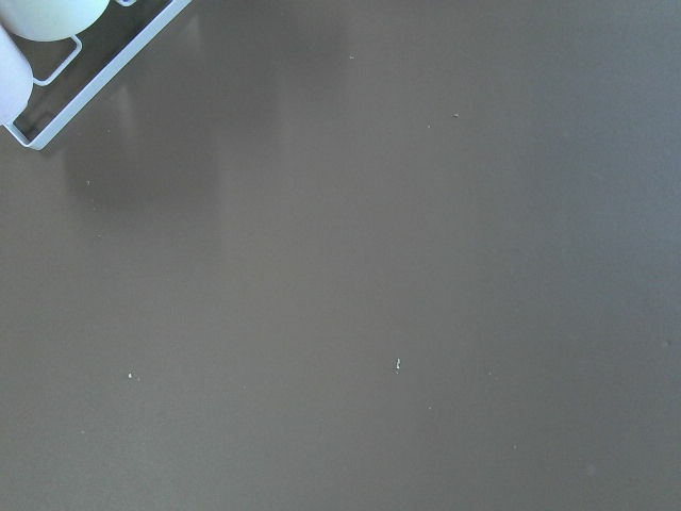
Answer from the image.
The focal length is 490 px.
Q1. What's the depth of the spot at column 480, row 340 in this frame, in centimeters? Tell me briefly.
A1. 37.4 cm, roughly.

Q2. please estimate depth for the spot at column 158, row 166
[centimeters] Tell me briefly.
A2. Estimated at 38.0 cm.

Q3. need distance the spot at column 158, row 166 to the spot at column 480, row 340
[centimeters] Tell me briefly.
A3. ~27.9 cm

